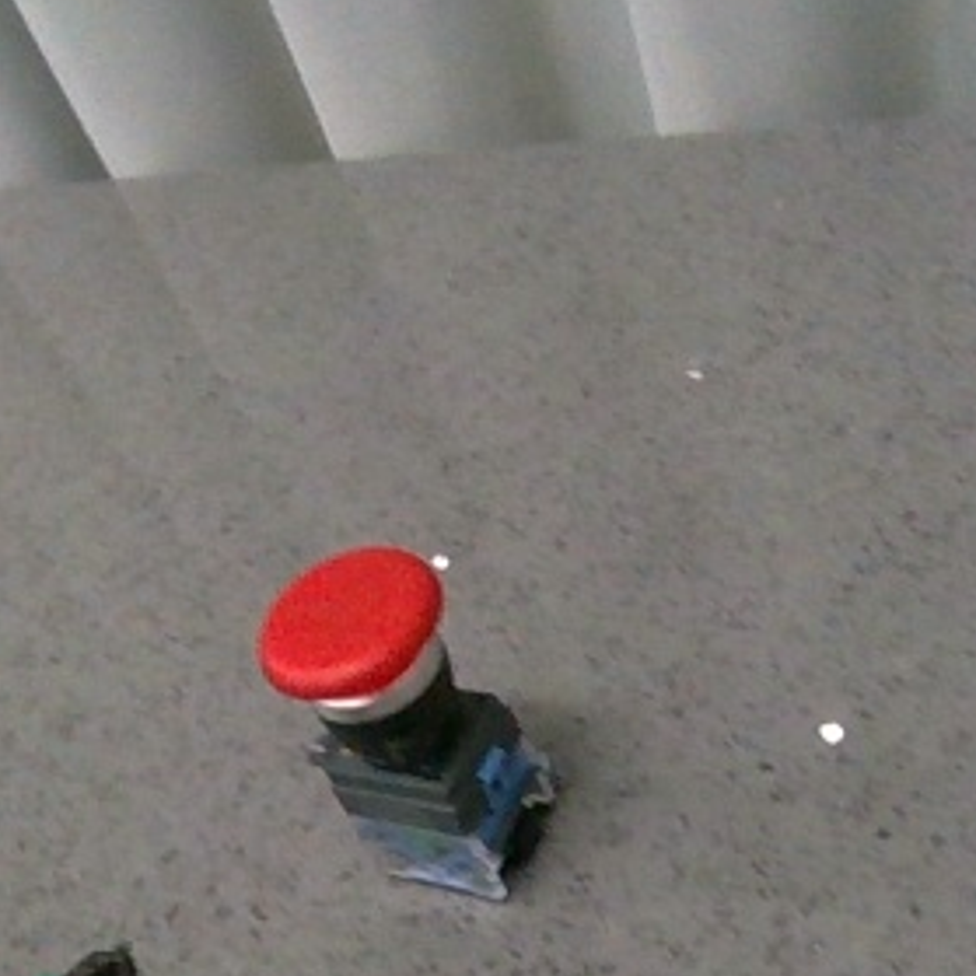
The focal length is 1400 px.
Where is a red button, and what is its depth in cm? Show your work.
Position in the image: (351, 624)
Edge pixels: (271, 678), (431, 572)
Span in pixels = √((431 - 271)² + (678 - 572)²) = 192 px
True span ≈ 3.7 cm
Distance = focal length × true span / span in pixels = 1400 × 3.7 / 192 = 27.0 cm
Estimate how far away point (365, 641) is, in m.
0.259
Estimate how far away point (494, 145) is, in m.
0.578
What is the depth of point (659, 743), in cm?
31.5
